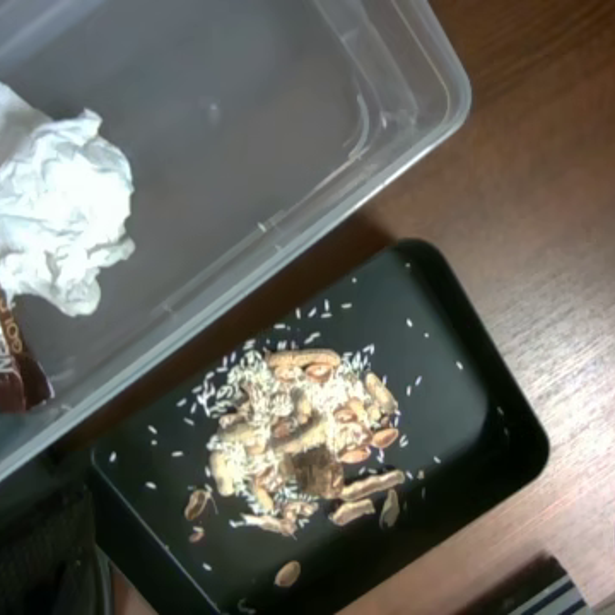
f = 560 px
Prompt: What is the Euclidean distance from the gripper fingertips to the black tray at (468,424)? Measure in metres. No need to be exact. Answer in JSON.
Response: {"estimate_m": 0.32}

